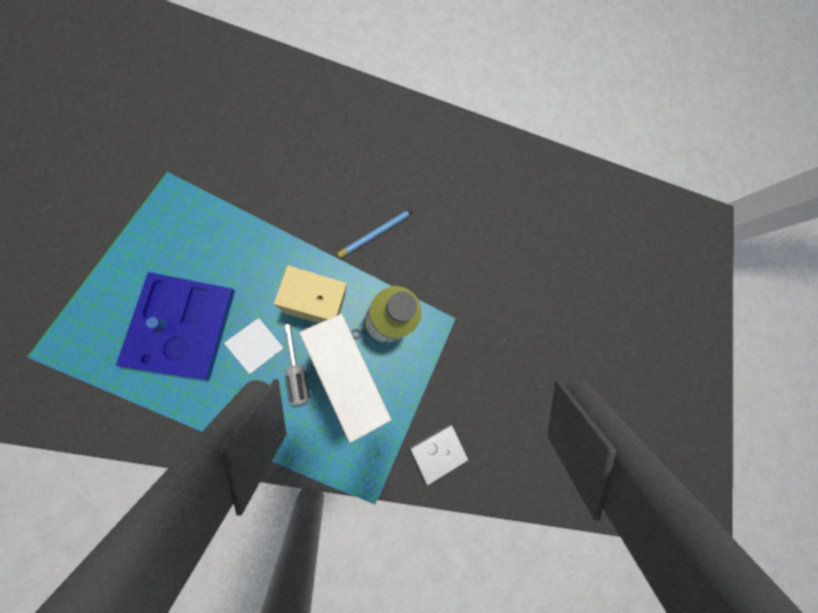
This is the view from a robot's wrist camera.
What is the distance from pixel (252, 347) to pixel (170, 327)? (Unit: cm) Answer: 9
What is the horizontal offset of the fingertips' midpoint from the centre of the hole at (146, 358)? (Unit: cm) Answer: 24
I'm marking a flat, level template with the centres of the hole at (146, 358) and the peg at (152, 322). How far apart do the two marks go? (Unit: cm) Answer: 4
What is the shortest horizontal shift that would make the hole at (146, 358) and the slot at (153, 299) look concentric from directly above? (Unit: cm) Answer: 7
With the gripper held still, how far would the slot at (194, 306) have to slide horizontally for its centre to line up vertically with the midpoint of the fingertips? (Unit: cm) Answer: 22
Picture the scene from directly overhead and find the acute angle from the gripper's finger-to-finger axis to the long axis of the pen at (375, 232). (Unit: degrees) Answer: 37
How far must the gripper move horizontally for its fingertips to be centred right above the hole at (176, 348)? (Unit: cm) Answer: 22
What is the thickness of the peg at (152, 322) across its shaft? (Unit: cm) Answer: 1
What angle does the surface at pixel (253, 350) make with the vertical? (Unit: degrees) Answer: 90
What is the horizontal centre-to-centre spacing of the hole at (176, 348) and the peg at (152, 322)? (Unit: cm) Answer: 3
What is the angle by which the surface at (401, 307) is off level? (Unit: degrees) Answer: 0
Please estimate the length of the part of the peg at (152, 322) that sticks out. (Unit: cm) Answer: 2
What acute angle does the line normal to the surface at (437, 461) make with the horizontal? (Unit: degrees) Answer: 89
